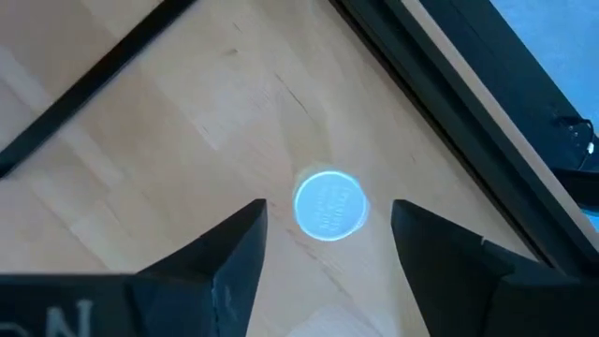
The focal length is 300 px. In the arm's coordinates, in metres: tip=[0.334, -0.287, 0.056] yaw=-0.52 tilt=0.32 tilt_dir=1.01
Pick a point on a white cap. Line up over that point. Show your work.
White cap: at (331, 206)
Spot straight below the gripper: (327, 217)
Gap right in the picture ≈ 0.002 m
Gap up in the picture ≈ 0.005 m
Picture right, in the arm's axes = (cos(yaw), sin(yaw)) = (cos(-0.52), sin(-0.52)) = (0.868, -0.497)
Picture up, in the arm's axes = (-sin(yaw), cos(yaw)) = (0.497, 0.868)
Move = gap right × picture right + gap up × picture up = 0.002 × (0.868, -0.497) + 0.005 × (0.497, 0.868) = (0.004, 0.003) m
New position = tip + move = (0.334, -0.287) + (0.004, 0.003) = (0.338, -0.284) m
Distance to move = √(0.004² + 0.003²) = 0.005 m
Lined up already (within 0.02 m)? 0.005 < 0.02, so yes
